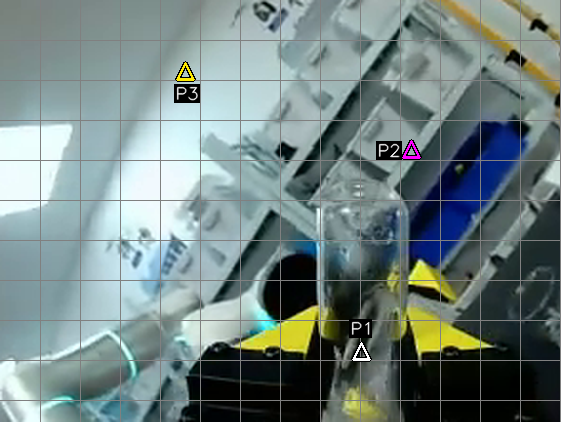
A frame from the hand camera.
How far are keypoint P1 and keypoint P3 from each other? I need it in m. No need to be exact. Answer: They're about 2.7 m apart.
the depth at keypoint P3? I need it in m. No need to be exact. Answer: It's about 2.5 m away.
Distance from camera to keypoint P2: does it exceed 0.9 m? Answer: yes
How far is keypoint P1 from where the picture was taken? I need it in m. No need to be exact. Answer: The camera is 0.1 m from keypoint P1.
